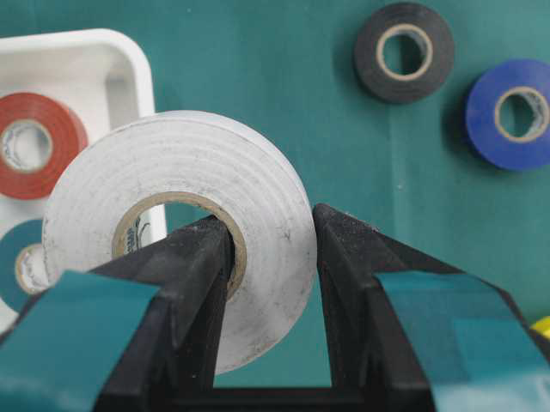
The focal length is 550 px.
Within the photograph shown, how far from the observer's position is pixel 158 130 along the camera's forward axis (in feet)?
0.439

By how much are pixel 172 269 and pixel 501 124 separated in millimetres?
347

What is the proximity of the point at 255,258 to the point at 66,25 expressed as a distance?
321mm

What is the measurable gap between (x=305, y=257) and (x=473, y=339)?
7.1 cm

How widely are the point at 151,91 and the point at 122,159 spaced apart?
0.234 metres

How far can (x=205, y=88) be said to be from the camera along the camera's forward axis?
39.4cm

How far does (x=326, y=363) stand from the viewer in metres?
0.404

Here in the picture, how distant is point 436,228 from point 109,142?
12.15 inches

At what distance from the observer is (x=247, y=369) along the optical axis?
0.405 metres

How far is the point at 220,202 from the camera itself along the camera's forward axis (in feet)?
0.456

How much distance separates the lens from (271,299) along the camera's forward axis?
14.8cm

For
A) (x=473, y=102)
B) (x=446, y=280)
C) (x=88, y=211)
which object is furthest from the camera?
(x=473, y=102)

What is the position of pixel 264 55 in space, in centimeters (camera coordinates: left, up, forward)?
(0.2, 10.5, 39.1)

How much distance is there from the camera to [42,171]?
0.377 meters

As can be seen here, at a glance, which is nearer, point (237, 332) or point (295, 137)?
point (237, 332)

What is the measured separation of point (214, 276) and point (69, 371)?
0.184 feet

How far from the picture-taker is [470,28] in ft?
1.267

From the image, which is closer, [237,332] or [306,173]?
[237,332]

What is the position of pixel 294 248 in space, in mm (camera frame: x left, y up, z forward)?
(-7, -12, 145)

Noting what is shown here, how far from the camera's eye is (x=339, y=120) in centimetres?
39.2

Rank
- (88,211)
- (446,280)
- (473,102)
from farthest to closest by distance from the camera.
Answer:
(473,102), (88,211), (446,280)

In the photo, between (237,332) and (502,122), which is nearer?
(237,332)

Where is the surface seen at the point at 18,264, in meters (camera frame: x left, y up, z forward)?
(0.175, -0.044, 0.383)
